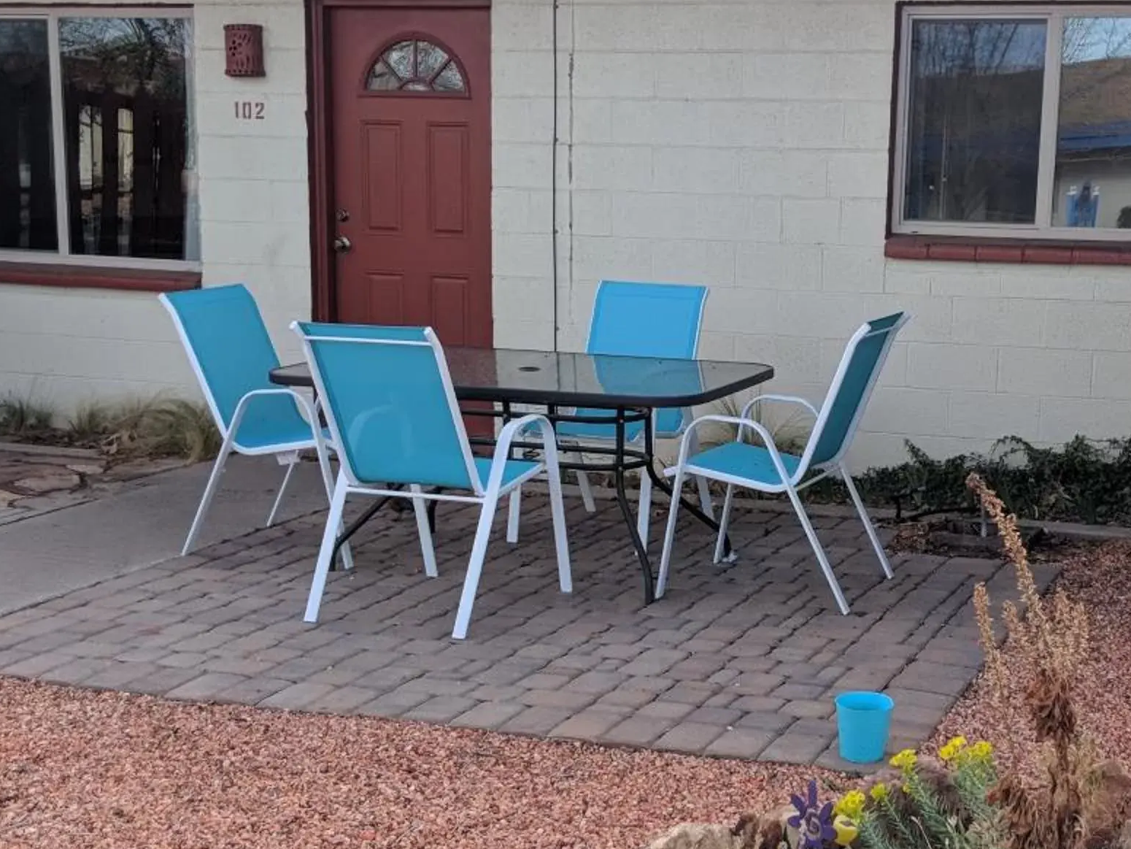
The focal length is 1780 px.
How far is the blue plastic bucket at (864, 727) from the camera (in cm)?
427.7
